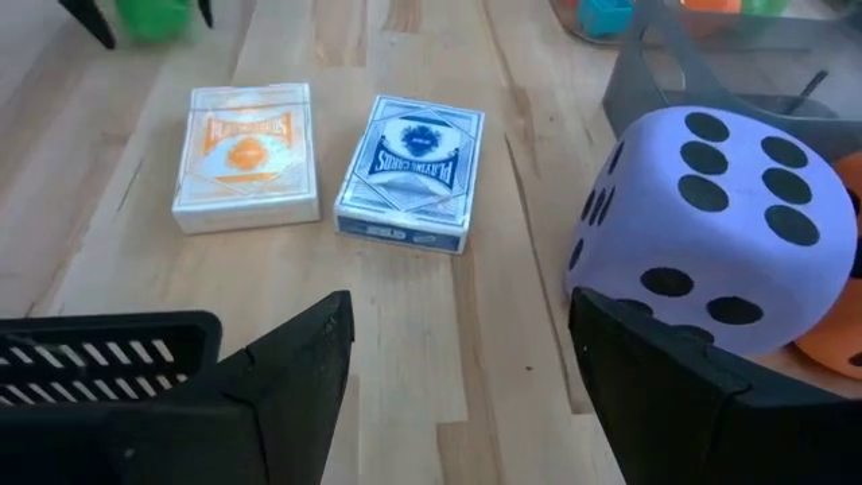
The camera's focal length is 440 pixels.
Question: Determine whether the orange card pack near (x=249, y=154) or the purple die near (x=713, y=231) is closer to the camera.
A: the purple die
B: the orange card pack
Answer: A

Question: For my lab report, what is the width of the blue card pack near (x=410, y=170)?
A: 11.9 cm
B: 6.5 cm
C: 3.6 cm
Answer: B

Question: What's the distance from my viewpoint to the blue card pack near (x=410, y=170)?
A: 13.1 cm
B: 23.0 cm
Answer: B

